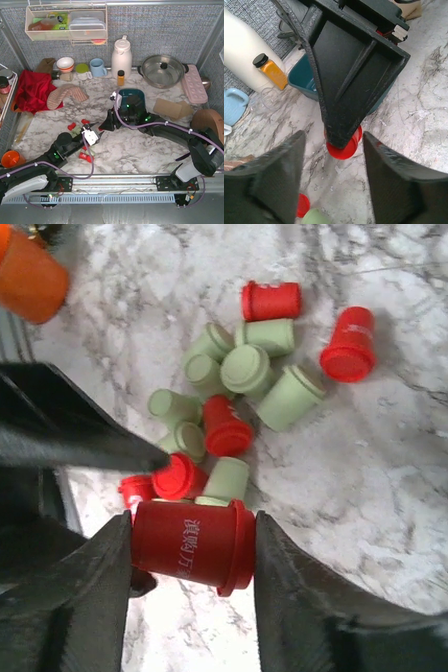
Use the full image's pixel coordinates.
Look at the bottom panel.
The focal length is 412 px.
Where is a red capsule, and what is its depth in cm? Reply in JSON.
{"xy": [187, 546], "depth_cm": 13.5}
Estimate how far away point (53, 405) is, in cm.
16.2
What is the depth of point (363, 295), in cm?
29.8
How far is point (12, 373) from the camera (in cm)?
15.8
